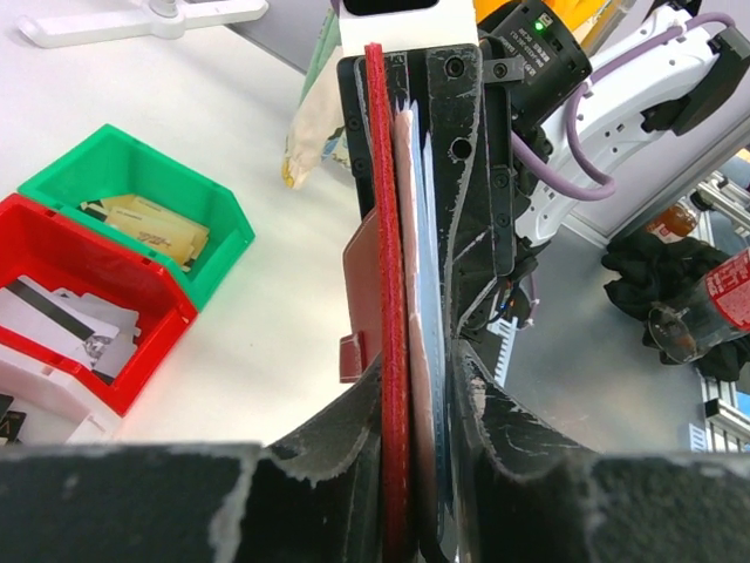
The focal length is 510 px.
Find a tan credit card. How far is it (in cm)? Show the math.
Position in the image: (166, 237)
Opposite edges: (114, 208), (192, 251)
Span in the image = √((192 - 114)² + (251 - 208)²) = 89 px
Actual span ≈ 9.2 cm
Depth = focal length · actual span / span in the image = 510 · 9.2 / 89 = 52.7 cm
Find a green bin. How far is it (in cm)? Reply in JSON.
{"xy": [111, 167], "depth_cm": 53.1}
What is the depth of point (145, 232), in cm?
53.9
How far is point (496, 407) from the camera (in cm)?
9.2
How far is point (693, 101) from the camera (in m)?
0.44
